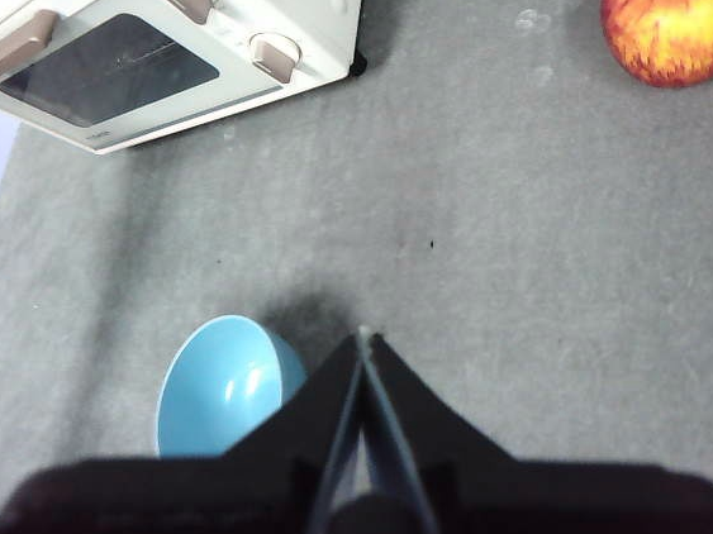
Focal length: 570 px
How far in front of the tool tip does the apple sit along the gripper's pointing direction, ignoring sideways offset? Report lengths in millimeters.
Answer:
178
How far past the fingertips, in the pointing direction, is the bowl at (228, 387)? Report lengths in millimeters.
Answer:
248
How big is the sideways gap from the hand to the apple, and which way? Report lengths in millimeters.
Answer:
right: 151
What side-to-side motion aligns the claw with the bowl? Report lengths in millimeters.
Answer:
left: 103
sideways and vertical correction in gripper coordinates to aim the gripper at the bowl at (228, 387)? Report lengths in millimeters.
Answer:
left: 103, down: 192
